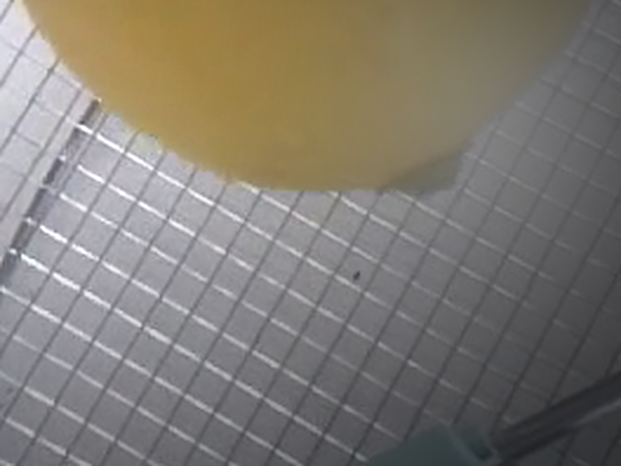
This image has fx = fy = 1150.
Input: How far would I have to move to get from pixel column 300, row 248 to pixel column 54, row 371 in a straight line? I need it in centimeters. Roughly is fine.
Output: approx 5 cm
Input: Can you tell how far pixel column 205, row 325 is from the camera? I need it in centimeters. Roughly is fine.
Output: Close to 21 cm.
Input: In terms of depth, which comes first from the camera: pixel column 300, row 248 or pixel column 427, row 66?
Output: Pixel column 427, row 66.
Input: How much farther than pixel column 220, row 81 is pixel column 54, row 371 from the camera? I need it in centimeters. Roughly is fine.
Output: Around 11 cm, I think.
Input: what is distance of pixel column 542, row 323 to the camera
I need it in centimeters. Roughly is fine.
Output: About 21 cm from the camera.
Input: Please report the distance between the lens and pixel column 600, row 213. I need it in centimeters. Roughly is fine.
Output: About 21 cm.
